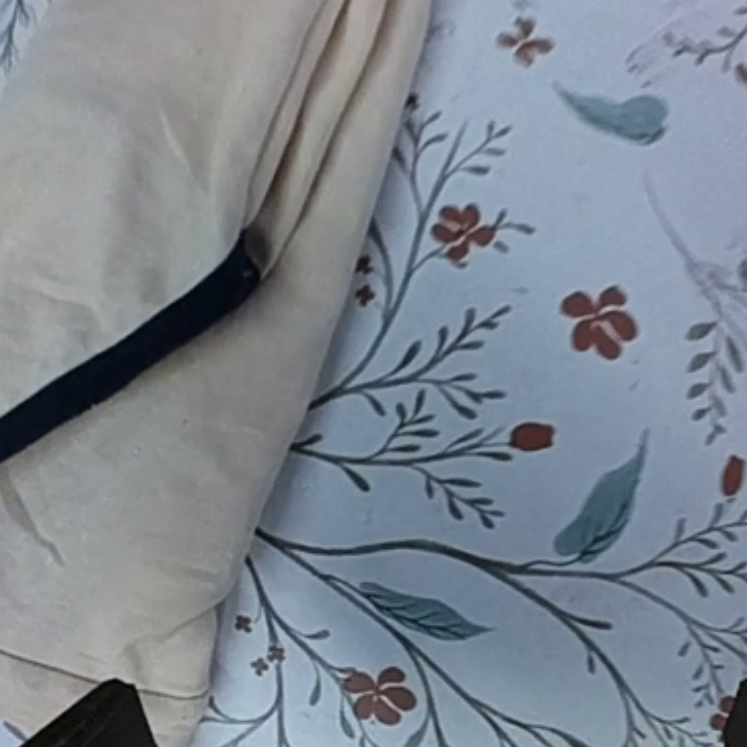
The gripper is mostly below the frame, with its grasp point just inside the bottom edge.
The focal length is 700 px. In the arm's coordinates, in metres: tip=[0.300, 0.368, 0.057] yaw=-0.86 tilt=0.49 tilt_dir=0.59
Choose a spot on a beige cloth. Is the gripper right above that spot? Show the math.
Beige cloth: pixel (206, 91)
Spot straight below the gripper: (424, 617)
Error right in the image ≈ -0.047 m
Error up in the image ≈ 0.117 m
Image right, in the arm's axes = (cos(yaw), sin(yaw)) = (cos(-0.86), sin(-0.86)) = (0.652, -0.758)
Image up, in the arm's axes = (-sin(yaw), cos(yaw)) = (0.758, 0.652)
Move = error right * image right + error up * image up = -0.047 * (0.652, -0.758) + 0.117 * (0.758, 0.652) = (0.058, 0.112) m
Goal = tip + move = (0.300, 0.368) + (0.058, 0.112) = (0.358, 0.480) m
Distance to move = sqrt(0.058^2 + 0.112^2) = 0.126 m
Lined up (within 0.02 m)? 0.126 >= 0.02, so no
